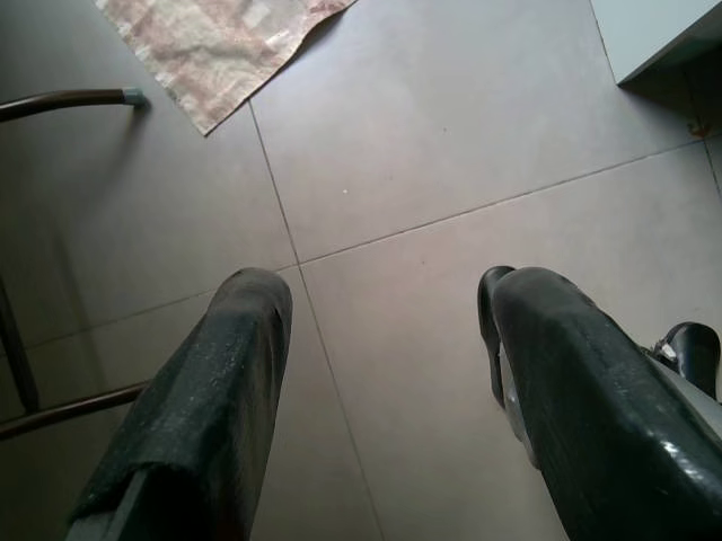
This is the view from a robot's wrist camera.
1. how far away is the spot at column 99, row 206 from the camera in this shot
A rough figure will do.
Approximately 72 cm
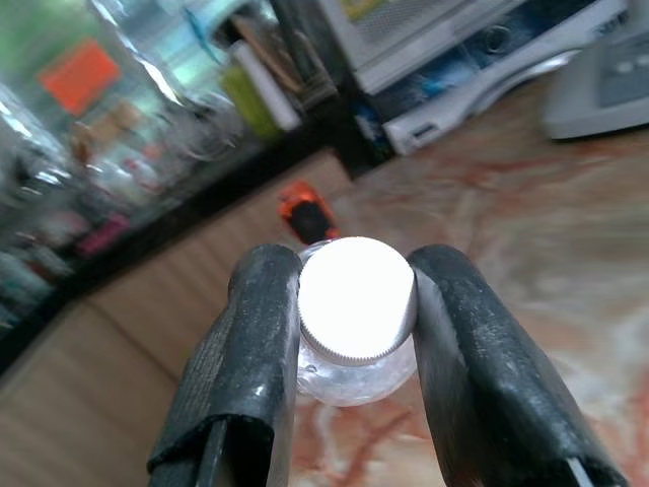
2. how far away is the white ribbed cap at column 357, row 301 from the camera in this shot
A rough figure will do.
Approximately 9 cm
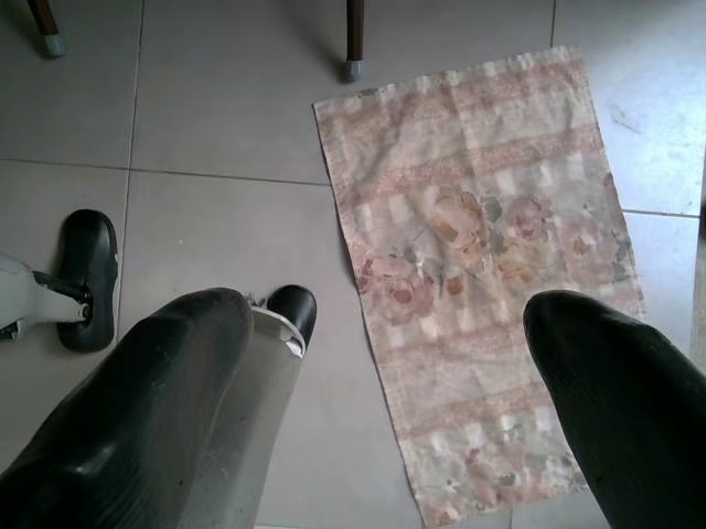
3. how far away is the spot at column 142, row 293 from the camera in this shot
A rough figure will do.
Approximately 63 cm
